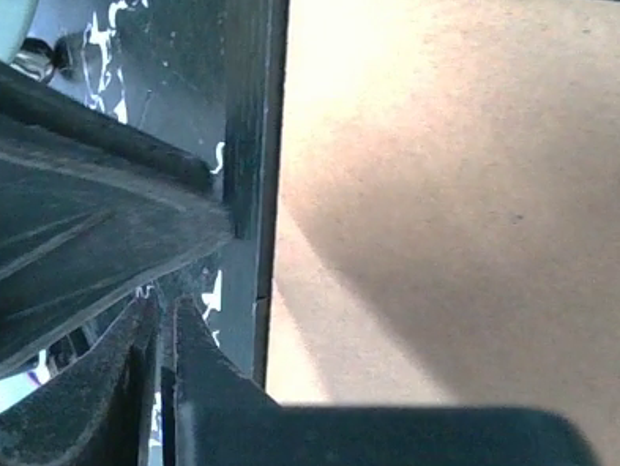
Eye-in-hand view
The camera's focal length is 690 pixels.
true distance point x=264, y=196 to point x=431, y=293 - 0.05 m
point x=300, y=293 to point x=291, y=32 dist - 0.06 m
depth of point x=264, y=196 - 0.17 m
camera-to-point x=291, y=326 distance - 0.18 m
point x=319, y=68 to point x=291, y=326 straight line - 0.07 m
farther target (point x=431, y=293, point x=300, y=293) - point x=300, y=293
